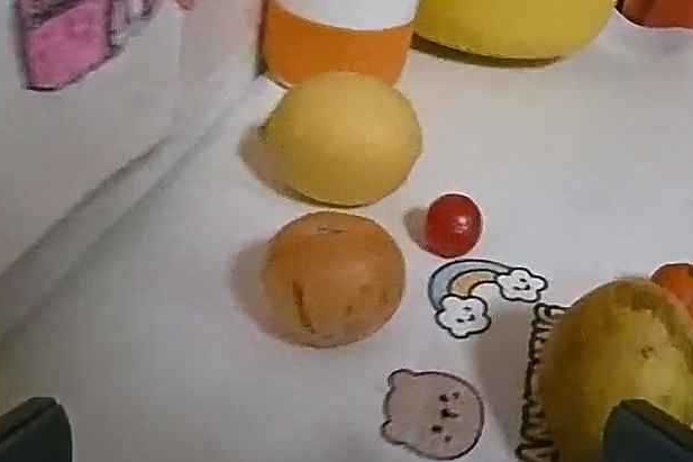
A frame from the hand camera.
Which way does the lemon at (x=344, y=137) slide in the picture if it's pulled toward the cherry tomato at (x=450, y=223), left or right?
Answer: right
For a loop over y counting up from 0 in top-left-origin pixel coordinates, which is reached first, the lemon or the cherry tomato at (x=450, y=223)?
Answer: the lemon
